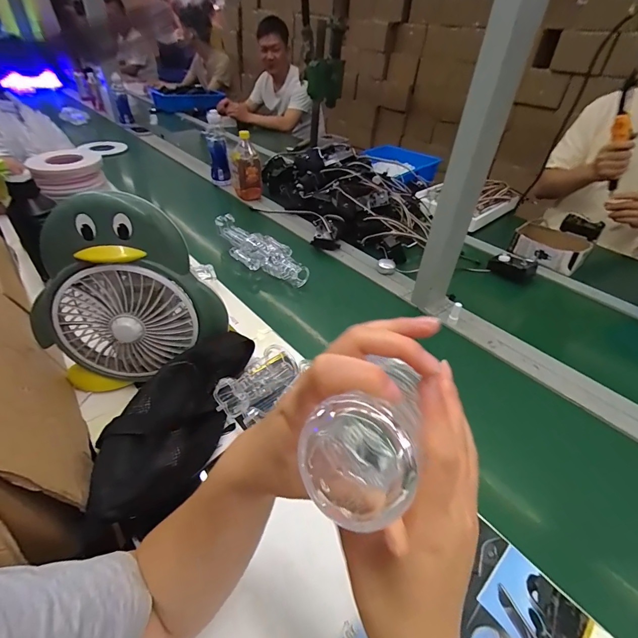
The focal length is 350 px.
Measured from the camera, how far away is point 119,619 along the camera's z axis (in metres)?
0.264

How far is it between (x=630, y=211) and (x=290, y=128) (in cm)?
169.9

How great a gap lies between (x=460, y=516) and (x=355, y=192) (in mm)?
1003

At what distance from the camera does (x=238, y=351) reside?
531 mm

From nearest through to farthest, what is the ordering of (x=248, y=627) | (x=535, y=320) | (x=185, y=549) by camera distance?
(x=185, y=549) → (x=248, y=627) → (x=535, y=320)

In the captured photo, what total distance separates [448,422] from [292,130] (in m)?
2.222

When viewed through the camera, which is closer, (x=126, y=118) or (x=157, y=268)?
(x=157, y=268)

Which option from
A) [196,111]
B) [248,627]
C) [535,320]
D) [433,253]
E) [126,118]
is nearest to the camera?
[248,627]

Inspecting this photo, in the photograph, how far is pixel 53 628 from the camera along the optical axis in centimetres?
23.0

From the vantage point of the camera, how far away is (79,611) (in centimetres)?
24.7

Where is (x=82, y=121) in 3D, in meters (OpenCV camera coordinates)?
(-1.303, -1.089, 1.935)

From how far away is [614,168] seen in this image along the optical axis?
971 mm

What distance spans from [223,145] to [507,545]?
129.0 cm

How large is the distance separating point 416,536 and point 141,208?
44.2 centimetres

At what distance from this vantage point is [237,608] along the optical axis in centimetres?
35.4

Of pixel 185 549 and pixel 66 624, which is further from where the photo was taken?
pixel 185 549

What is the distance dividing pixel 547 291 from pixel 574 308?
0.095m

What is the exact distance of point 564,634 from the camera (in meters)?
0.363

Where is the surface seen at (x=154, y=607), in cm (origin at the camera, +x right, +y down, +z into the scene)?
(-13.4, 23.5, 28.6)

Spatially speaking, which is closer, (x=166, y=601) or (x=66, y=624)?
(x=66, y=624)

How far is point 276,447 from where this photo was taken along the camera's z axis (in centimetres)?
19.9

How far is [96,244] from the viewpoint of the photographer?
43.9 centimetres

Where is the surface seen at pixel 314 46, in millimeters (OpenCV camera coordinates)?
(-15, -965, 1245)
